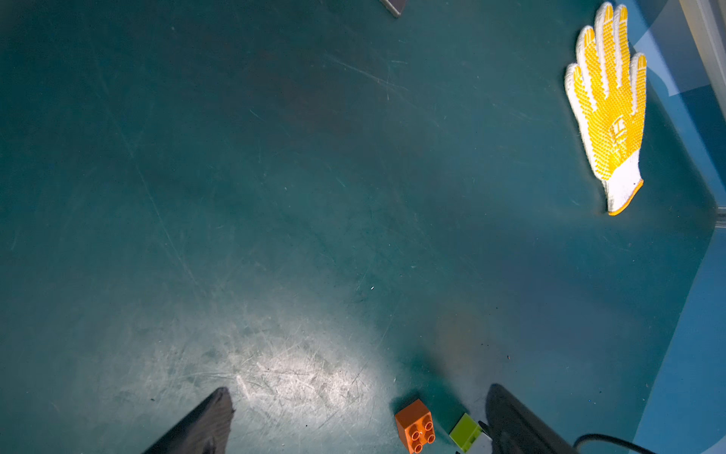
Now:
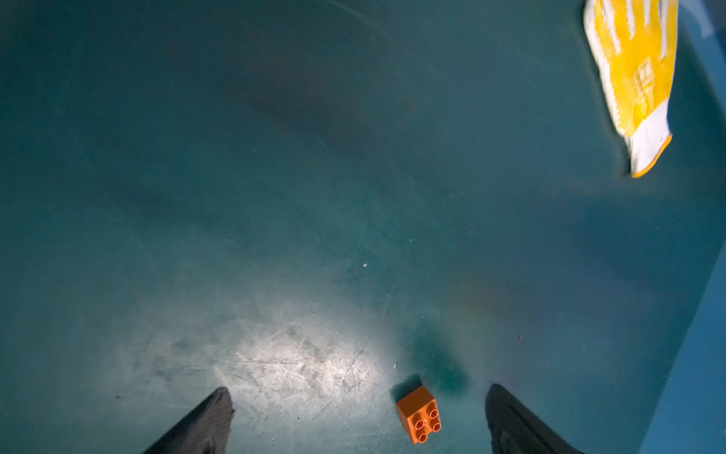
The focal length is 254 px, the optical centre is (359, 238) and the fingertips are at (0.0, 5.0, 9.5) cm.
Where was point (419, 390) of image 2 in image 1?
[416, 404]
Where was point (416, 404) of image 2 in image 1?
[413, 416]
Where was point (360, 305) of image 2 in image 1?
[366, 323]
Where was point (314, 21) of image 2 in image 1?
[340, 84]
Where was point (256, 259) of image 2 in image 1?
[280, 281]
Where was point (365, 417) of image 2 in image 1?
[366, 427]
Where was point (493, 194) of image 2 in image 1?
[485, 227]
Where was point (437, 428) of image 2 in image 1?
[431, 439]
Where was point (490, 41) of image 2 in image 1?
[485, 99]
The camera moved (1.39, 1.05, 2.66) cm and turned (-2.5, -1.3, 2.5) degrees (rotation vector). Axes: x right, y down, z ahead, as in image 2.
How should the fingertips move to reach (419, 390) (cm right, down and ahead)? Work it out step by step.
Same point in image 1: (416, 404)
Lens distortion: small
Without the rotation = (416, 404) rotated by (2.5, 1.3, -2.5) degrees = (427, 387)
Shift in x = 427 - 419 = 8 px, too small to triangulate
Depth ≈ 24.3 cm
Right of the camera ≈ 5.8 cm
Down from the camera ≈ 13.5 cm
From the fingertips = (right, down, depth) - fingertips = (5.8, 13.5, 24.3) - (0.0, 5.0, 9.5) = (5.8, 8.5, 14.8) cm
Would the fingertips close on that exact spot? no
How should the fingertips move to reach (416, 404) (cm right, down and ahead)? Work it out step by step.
Same point in image 1: (413, 416)
Lens distortion: small
Without the rotation = (413, 416) rotated by (2.5, 1.3, -2.5) degrees = (425, 398)
Shift in x = 425 - 416 = 9 px, too small to triangulate
Depth ≈ 23.2 cm
Right of the camera ≈ 5.3 cm
Down from the camera ≈ 14.1 cm
From the fingertips = (right, down, depth) - fingertips = (5.3, 14.1, 23.2) - (0.0, 5.0, 9.5) = (5.3, 9.1, 13.7) cm
Would the fingertips close on that exact spot? no
